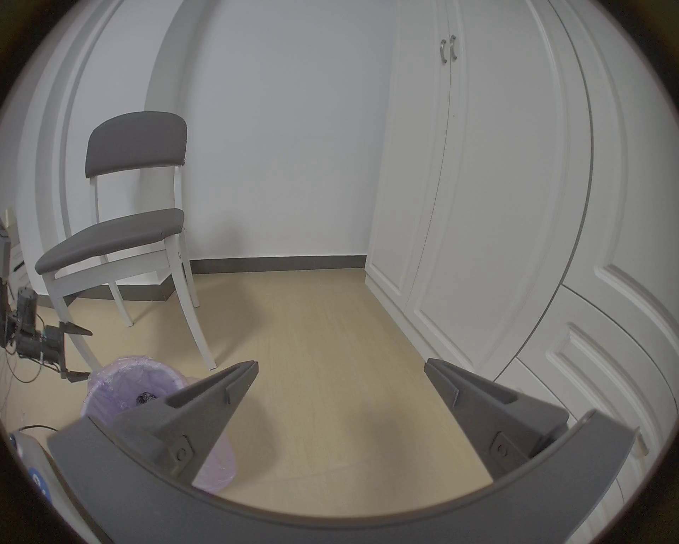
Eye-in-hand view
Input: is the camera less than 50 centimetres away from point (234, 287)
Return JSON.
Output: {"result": false}
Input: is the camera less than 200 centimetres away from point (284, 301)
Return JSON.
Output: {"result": true}
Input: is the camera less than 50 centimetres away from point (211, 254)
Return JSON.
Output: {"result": false}
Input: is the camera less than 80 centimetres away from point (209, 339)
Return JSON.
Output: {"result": true}
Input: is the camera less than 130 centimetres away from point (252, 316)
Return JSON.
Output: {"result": true}
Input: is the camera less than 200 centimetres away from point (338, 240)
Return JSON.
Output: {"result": true}
